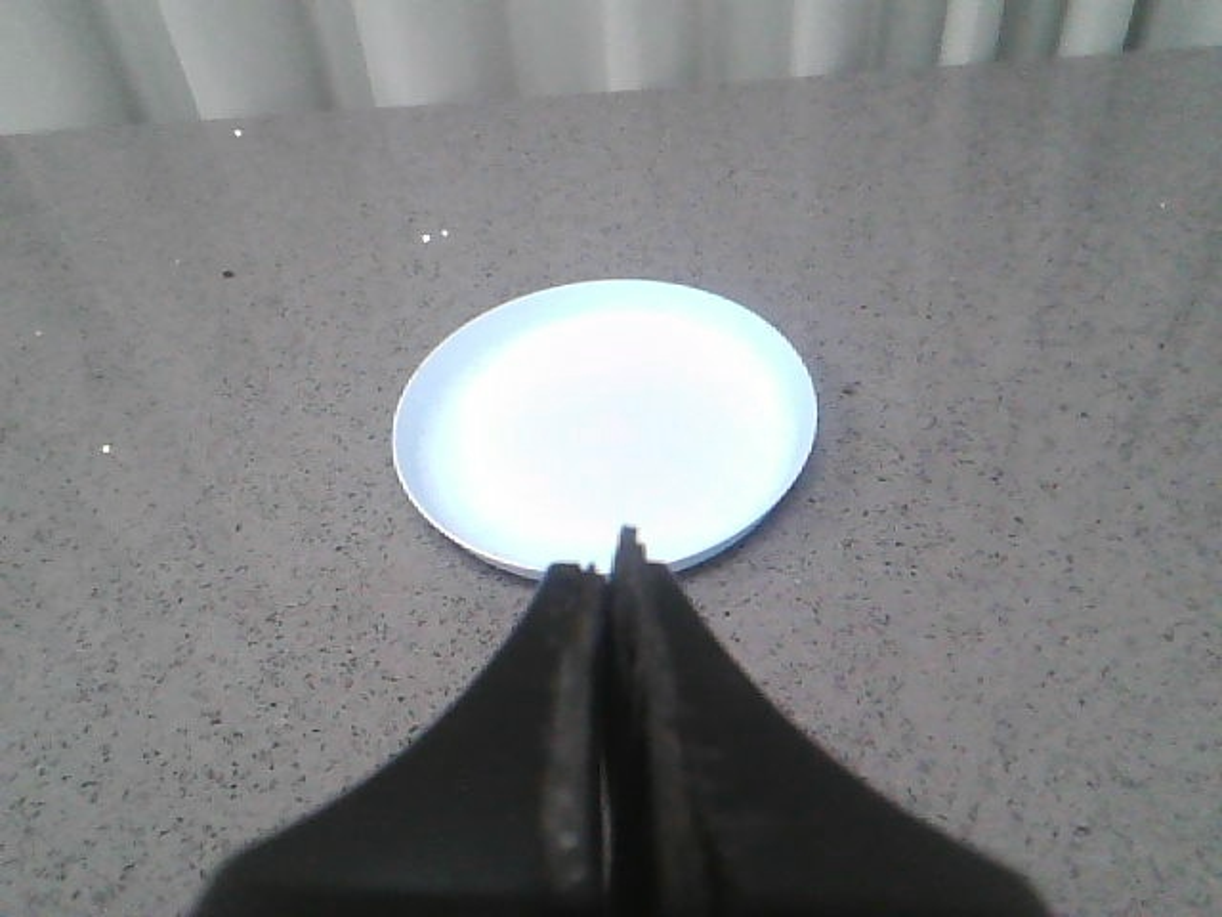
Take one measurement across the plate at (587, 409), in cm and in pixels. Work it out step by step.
Real span ~ 18.2 cm
Edges: (394, 440), (815, 413)
Span in the image = sqrt((815 - 394)**2 + (440 - 413)**2) = 422 px
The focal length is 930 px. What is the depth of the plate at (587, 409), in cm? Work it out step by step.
Depth = focal length * real span / span in the image = 930 * 18.2 / 422 = 40.1 cm
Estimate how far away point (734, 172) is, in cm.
58.2
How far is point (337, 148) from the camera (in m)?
0.656
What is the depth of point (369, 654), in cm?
35.0
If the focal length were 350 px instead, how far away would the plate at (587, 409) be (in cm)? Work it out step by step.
Depth = focal length * real span / span in the image = 350 * 18.2 / 422 = 15.1 cm
